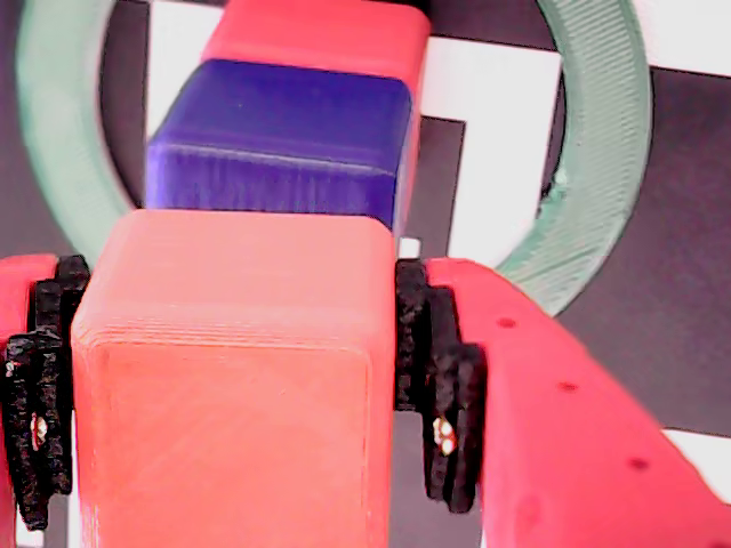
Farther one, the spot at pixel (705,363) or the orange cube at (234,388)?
spot at pixel (705,363)
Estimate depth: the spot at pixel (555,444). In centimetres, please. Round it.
8
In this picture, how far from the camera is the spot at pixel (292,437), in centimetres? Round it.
11
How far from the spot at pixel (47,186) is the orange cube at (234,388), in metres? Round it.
0.15
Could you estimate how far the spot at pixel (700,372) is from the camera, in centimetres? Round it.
21
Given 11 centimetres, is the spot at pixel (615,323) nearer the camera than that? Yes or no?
No.
